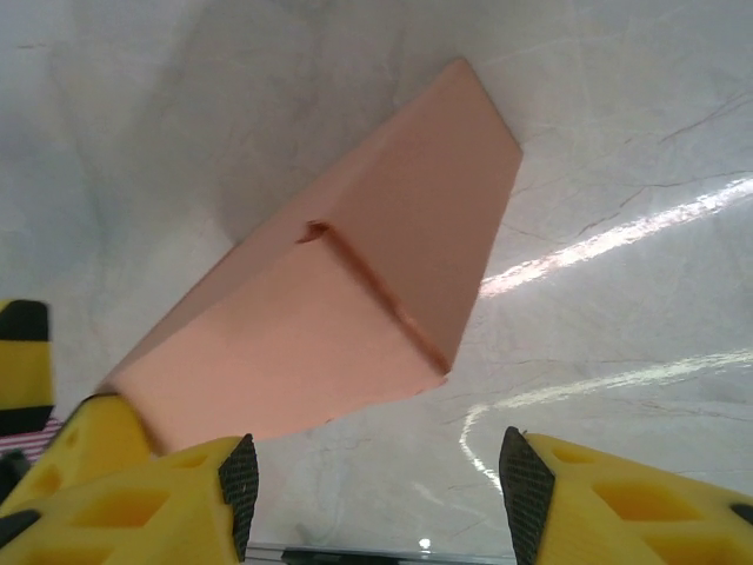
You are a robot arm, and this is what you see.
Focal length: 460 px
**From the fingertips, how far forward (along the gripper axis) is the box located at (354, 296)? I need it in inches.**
0.3 inches

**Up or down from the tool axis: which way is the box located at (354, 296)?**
up

